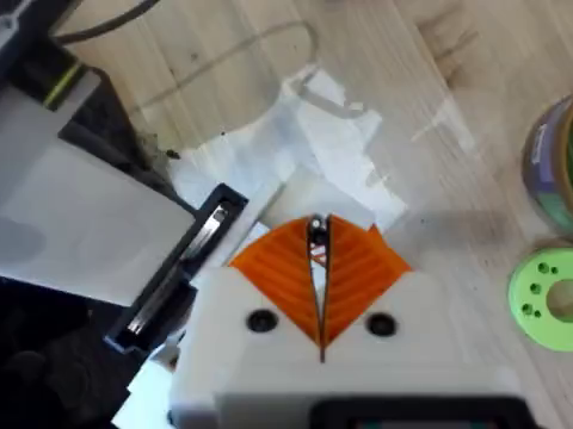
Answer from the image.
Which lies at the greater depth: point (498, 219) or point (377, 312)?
The farther one is point (498, 219).
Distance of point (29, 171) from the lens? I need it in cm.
The camera is 15.8cm from point (29, 171).
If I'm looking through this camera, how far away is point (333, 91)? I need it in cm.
The camera is 40.7cm from point (333, 91).
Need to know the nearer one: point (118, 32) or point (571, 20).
Point (571, 20) is closest.
